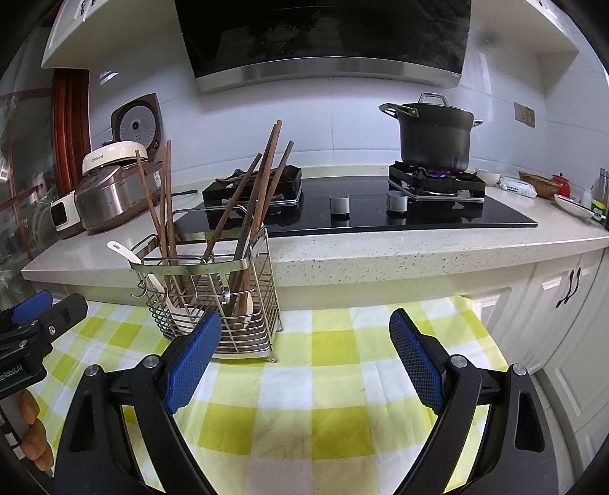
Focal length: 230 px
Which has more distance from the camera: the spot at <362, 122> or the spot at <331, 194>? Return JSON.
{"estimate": "spot at <362, 122>"}

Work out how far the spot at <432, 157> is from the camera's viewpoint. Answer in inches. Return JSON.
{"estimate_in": 17.5}

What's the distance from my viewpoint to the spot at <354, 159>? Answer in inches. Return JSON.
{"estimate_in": 31.1}

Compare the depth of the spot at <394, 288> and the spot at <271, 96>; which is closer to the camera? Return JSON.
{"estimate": "spot at <394, 288>"}

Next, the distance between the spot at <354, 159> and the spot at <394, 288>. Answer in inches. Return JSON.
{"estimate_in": 24.1}

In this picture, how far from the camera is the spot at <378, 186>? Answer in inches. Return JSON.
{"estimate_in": 23.0}

